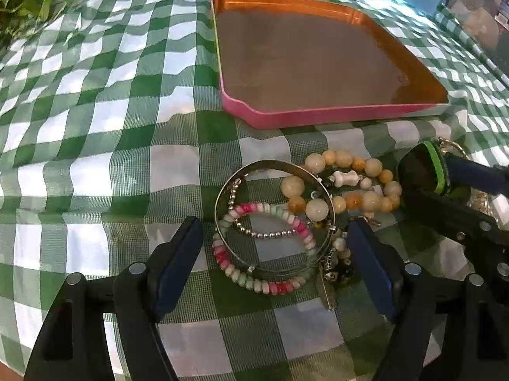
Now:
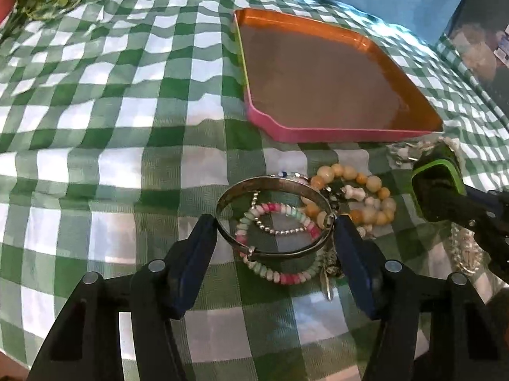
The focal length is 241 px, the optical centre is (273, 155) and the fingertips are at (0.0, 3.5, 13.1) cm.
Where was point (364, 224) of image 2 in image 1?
[365, 211]
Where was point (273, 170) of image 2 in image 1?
[249, 162]
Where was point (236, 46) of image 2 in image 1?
[213, 33]
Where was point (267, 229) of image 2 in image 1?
[248, 231]
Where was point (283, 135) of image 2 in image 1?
[261, 122]
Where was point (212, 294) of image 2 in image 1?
[186, 305]
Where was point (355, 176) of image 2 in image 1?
[350, 161]
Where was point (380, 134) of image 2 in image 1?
[377, 110]
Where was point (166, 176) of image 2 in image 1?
[136, 180]
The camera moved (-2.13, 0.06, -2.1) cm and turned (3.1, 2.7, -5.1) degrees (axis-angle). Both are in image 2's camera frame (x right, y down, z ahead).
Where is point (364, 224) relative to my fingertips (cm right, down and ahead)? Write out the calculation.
In image 1: (365, 211)
Lens distortion: too large to triangulate
Estimated depth ≈ 15.2 cm
Right of the camera ≈ 6.3 cm
Down from the camera ≈ 4.7 cm
From the fingertips = (right, down, depth) - fingertips = (6.3, 4.7, 15.2) - (0.0, 3.5, 13.1) = (6.3, 1.2, 2.1) cm
Between the fingers? no
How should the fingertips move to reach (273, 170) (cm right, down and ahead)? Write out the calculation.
In image 1: (249, 162)
Lens distortion: small
With the camera's turn undone = (249, 162) rotated by (-3.1, -2.7, 5.1) degrees = (236, 172)
Parallax in x = 236 - 273 = -37 px
Pixels from centre = 236 - 273 = -37 px
Depth = (focal length × move right - pixels from centre × move ahead) / parallax = (241 × (-2.13) - (-37) × (-2.1)) / (-37) = (-513.33 - 77.7) / (-37) = -591.03 / (-37) = 16.0 cm
Right of the camera = (x - centre x) × depth / focal length = (273 - 273) × 16.0 / 241 = 0.0 cm
Down from the camera = (y - centre y) × depth / focal length = (170 - 155) × 16.0 / 241 = 1.0 cm
From the fingertips = (right, down, depth) - fingertips = (0.0, 1.0, 16.0) - (0.0, 3.5, 13.1) = (0.0, -2.5, 2.9) cm
Between the fingers? no
